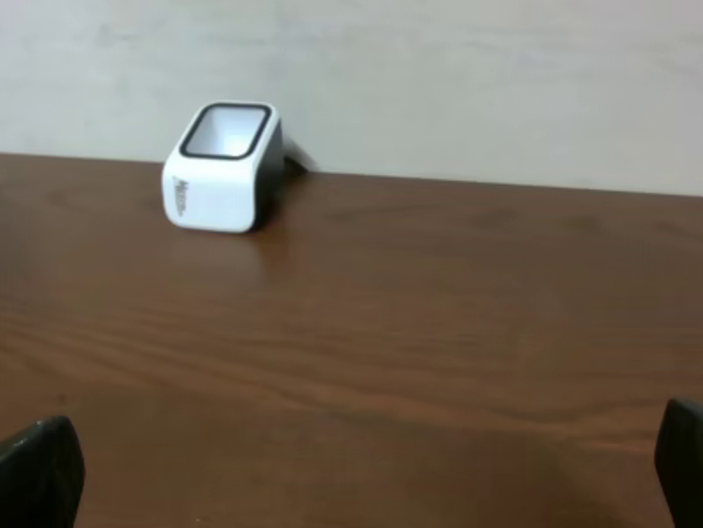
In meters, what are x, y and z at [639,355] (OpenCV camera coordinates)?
(0.187, 0.059, 0.366)

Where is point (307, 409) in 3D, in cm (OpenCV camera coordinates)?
(-2.5, 8.4, 33.3)

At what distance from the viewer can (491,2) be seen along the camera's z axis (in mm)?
513

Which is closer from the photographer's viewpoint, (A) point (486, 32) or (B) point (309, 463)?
(B) point (309, 463)

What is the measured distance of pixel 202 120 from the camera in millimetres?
542

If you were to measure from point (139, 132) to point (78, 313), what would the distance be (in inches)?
12.23

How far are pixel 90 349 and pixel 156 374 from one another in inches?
2.29

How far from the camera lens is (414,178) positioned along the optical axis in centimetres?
61.7

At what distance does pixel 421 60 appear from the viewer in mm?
553

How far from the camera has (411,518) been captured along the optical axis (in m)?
0.272

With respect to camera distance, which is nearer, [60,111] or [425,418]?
[425,418]

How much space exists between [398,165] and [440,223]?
0.116m

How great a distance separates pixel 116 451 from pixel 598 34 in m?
0.509

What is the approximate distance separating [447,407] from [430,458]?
0.126 feet

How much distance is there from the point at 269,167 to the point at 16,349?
255mm

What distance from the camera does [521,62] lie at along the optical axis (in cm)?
53.4

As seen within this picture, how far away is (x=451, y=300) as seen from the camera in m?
0.423

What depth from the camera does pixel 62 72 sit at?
645mm

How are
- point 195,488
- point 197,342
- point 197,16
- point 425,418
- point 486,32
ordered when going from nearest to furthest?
point 195,488
point 425,418
point 197,342
point 486,32
point 197,16

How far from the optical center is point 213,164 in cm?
49.5

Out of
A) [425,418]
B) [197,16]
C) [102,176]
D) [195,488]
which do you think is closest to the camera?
[195,488]

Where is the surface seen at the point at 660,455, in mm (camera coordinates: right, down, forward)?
(53, 33, 96)

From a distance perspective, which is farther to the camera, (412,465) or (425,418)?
(425,418)
